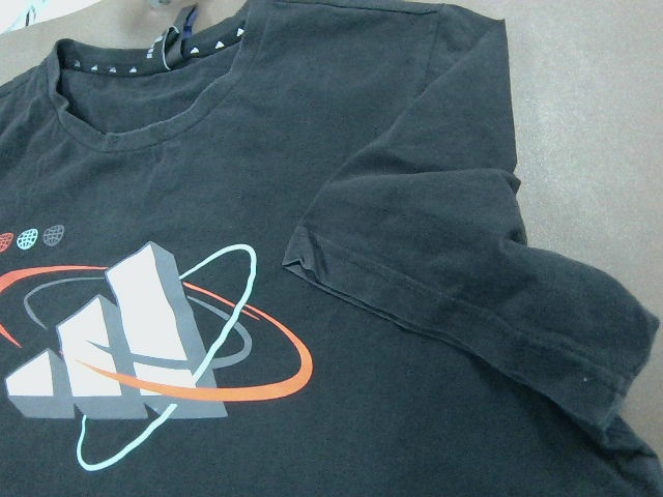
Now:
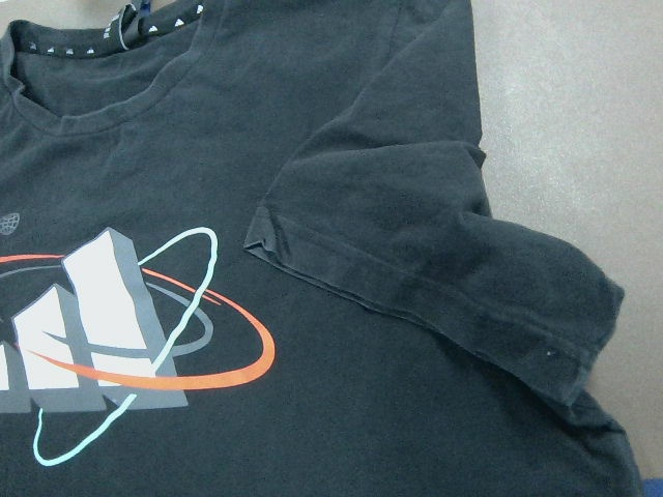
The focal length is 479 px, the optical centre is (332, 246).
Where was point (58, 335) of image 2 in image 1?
[101, 345]
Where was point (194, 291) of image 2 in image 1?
[233, 306]
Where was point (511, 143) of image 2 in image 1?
[544, 170]
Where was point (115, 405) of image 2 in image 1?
[156, 414]
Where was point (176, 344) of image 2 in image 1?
[216, 356]
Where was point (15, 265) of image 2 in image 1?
[58, 275]
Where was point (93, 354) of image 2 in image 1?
[135, 364]
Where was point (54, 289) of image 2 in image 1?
[97, 300]
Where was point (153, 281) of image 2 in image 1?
[194, 294]
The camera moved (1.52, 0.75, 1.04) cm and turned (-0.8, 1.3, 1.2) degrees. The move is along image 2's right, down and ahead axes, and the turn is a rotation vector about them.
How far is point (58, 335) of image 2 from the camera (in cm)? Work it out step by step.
In image 1: (101, 345)
Lens distortion: small
Without the rotation = (101, 345) rotated by (0.8, -1.3, -1.2) degrees = (90, 344)
Disparity in x = 90 - 58 = 32 px
Pixels from centre = 90 - 332 = -242 px
Depth = (focal length * move right - pixels from centre * move ahead) / disparity = (479 * 1.52 - (-242) * 1.04) / 32 = (728.08 - (-251.68)) / 32 = 979.76 / 32 = 30.6 cm
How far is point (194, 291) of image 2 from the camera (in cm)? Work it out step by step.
In image 1: (233, 306)
Lens distortion: small
Without the rotation = (233, 306) rotated by (0.8, -1.3, -1.2) degrees = (223, 302)
Disparity in x = 223 - 194 = 29 px
Pixels from centre = 223 - 332 = -109 px
Depth = (focal length * move right - pixels from centre * move ahead) / disparity = (479 * 1.52 - (-109) * 1.04) / 29 = (728.08 - (-113.36)) / 29 = 841.44 / 29 = 29.0 cm
